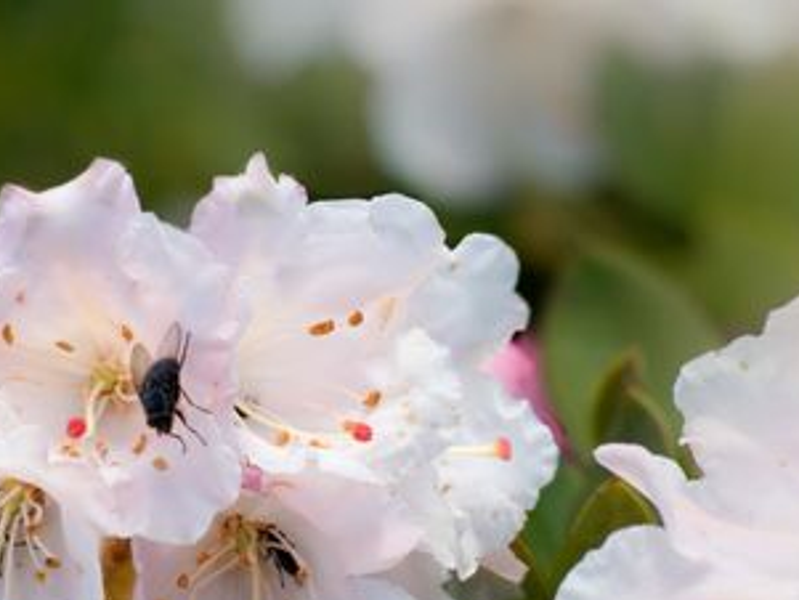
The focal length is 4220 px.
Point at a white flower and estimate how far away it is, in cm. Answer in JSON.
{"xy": [378, 354], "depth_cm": 37.3}
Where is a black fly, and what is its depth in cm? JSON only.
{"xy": [163, 383], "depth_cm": 36.0}
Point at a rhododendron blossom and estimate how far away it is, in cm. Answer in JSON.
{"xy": [91, 354], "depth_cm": 37.0}
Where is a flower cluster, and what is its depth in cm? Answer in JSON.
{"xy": [139, 452], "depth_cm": 36.2}
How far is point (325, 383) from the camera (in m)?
0.372
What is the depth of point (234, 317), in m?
0.361
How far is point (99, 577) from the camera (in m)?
0.359
